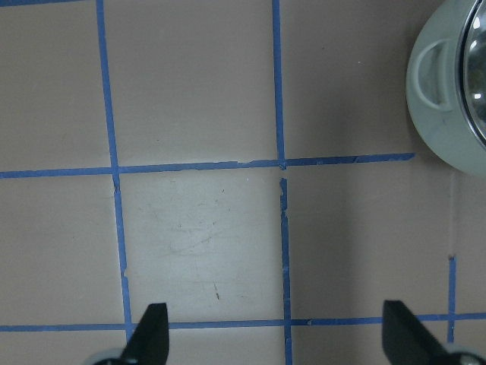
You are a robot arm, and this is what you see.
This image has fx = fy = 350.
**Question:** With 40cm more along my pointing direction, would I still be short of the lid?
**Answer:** Nope.

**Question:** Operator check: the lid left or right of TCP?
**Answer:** Right.

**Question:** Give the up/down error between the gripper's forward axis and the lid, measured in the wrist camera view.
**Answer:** 17.7cm up.

